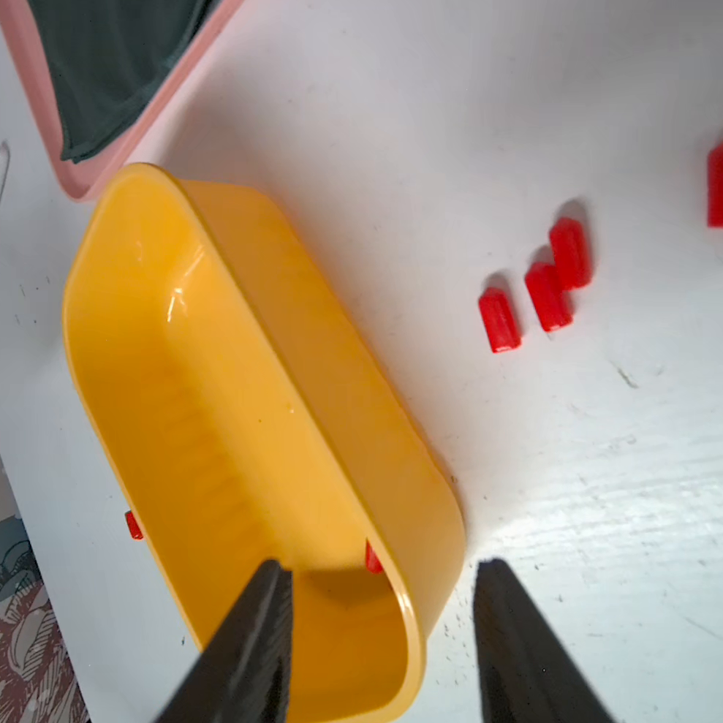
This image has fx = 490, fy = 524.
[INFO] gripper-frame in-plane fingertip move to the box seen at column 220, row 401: left by 0.098 m / down by 0.101 m
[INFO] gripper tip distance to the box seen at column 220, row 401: 0.235 m
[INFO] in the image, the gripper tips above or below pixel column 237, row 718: above
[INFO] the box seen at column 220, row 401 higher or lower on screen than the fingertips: higher
